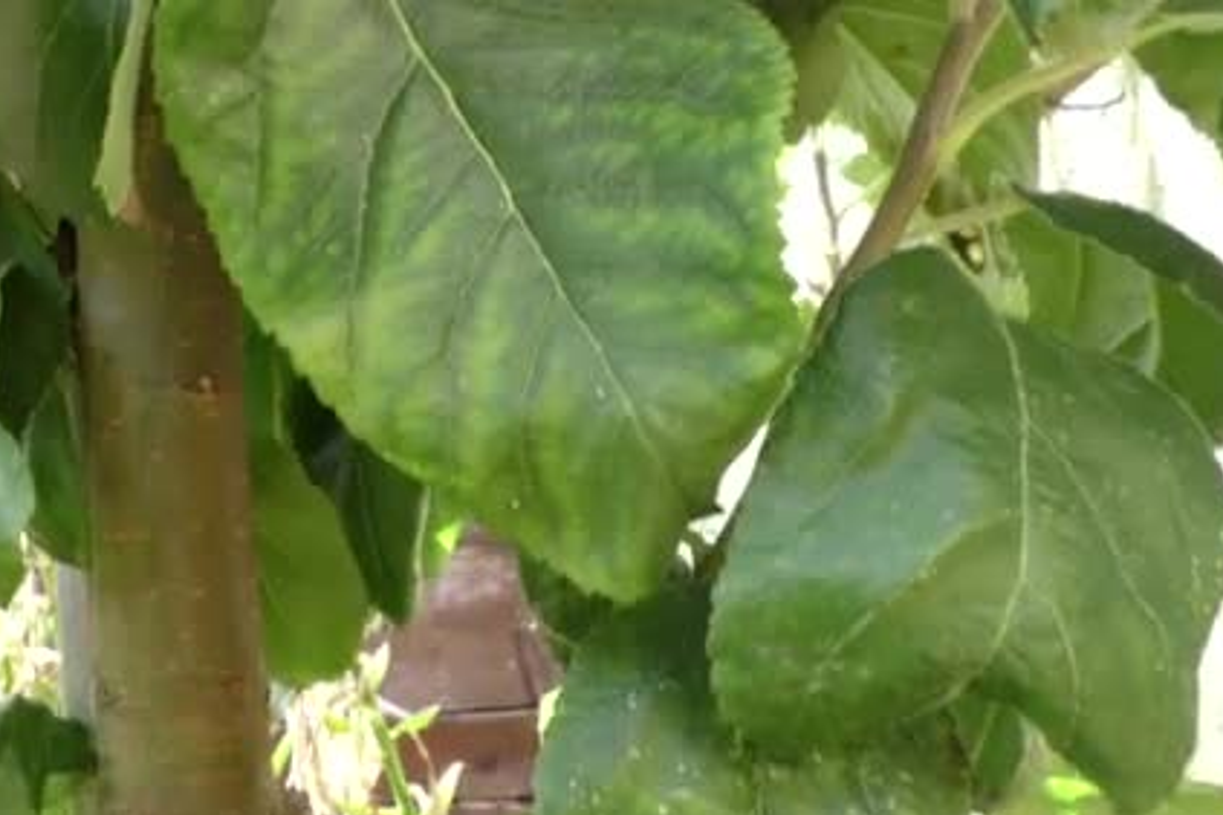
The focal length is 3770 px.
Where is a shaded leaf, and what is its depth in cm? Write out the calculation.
Location: (972, 541)
Endpoints: (758, 466), (1209, 622)
Apparent size = √((1209 − 758)² + (622 − 466)²) = 477 px
True size ≈ 6.8 cm
Distance = focal length × true size / apparent size = 3770 × 6.8 / 477 = 53.7 cm
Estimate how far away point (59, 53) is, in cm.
54.8
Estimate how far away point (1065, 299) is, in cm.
65.6
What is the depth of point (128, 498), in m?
0.622
